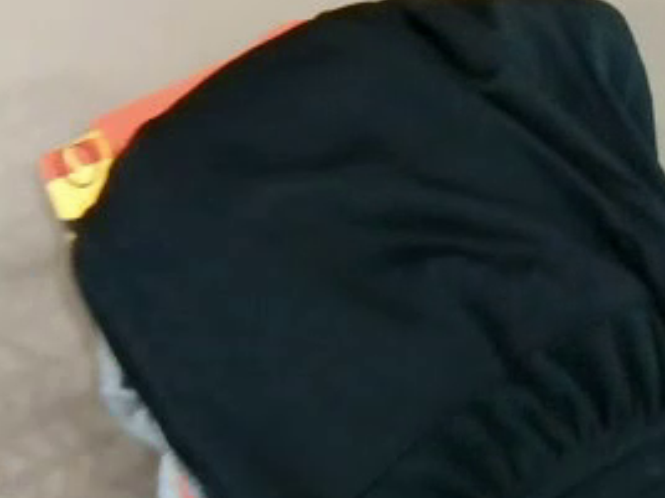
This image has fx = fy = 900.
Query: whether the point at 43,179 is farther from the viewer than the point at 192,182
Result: yes
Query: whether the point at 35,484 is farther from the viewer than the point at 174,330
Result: yes
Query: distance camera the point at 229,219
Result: 247 millimetres
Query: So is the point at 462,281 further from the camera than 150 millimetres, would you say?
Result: yes
